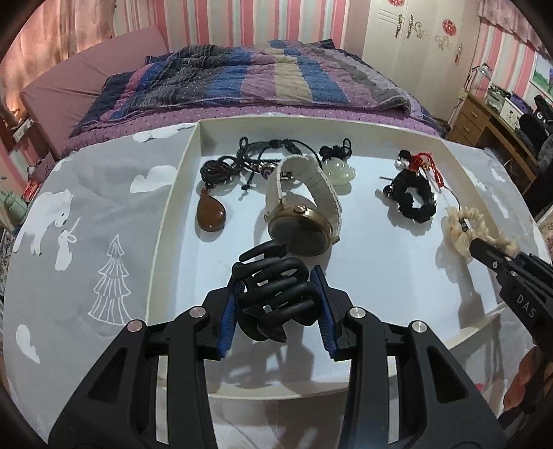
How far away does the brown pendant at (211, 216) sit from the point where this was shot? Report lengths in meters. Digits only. 0.163
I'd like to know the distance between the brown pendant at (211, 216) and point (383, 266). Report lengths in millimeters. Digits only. 143
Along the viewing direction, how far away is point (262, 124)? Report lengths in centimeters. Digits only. 21.2
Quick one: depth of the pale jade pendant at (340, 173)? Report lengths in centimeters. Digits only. 19.5
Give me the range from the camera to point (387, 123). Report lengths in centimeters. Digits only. 82.0
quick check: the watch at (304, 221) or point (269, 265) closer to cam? point (269, 265)
